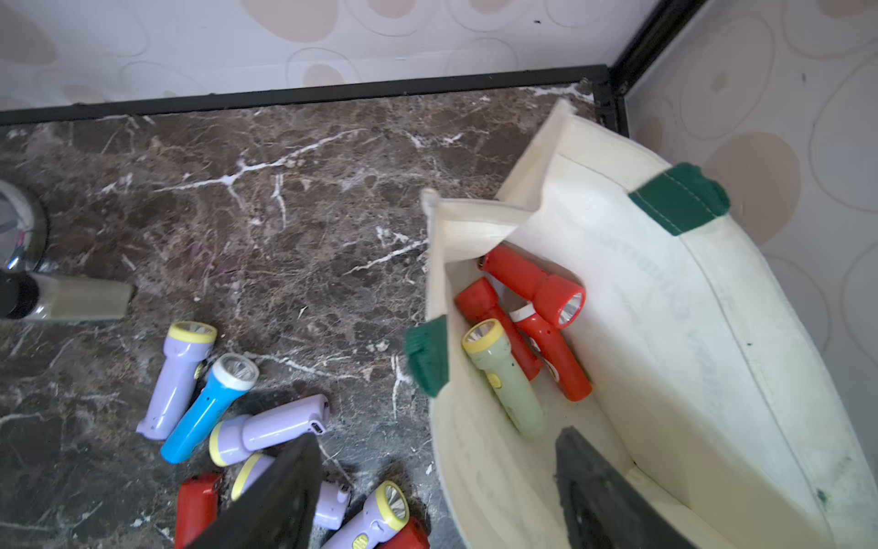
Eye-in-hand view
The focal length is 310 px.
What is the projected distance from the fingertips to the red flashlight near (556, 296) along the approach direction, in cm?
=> 20
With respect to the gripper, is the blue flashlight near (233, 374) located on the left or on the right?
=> left
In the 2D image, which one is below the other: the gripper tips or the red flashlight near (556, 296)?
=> the gripper tips
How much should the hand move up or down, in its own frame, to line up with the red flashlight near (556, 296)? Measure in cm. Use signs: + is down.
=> 6
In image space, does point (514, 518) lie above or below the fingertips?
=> below
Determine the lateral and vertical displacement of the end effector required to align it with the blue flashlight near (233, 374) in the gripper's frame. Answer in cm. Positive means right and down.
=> (-23, 16)
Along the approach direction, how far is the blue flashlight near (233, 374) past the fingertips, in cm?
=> 20
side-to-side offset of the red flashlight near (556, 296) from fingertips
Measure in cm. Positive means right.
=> 11
